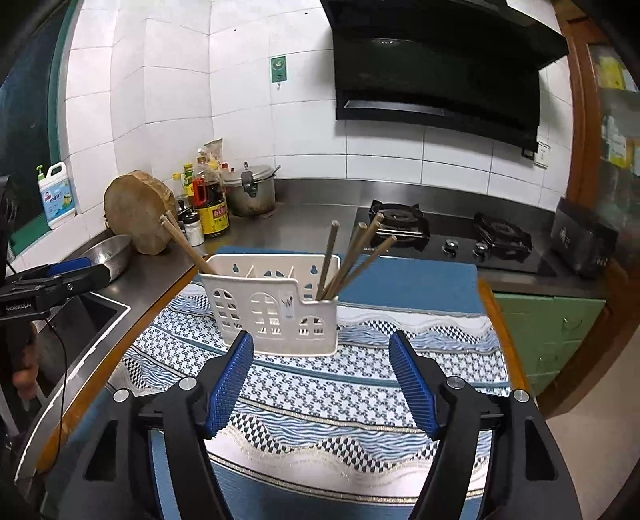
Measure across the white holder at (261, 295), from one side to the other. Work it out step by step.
Physical size ≈ 15.5 cm
Opposite edges: (269, 254), (269, 354)
Size in pixels = 354 - 254 = 100 px
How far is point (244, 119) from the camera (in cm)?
95.1
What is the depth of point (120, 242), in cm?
69.7
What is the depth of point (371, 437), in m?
0.251
